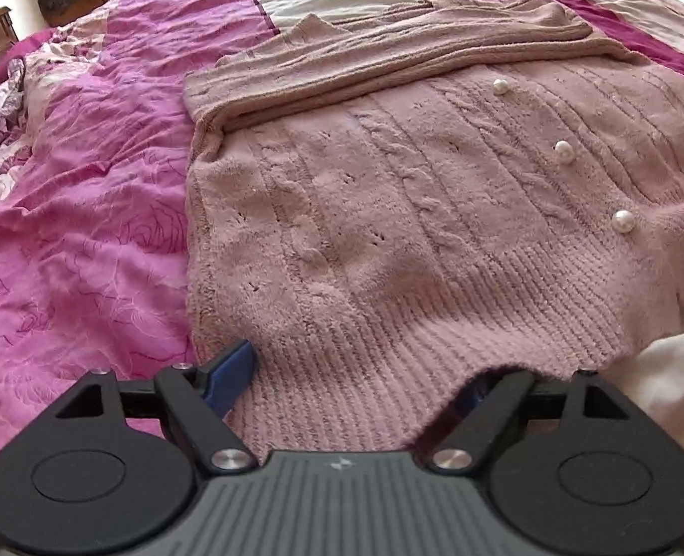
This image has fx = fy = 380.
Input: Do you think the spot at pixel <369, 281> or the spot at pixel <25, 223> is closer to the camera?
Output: spot at pixel <369, 281>
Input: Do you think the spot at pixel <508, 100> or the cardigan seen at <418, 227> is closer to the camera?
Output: cardigan seen at <418, 227>
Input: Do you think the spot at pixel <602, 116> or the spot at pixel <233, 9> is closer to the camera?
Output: spot at pixel <602, 116>
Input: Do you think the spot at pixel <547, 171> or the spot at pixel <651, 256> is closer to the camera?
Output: spot at pixel <651, 256>
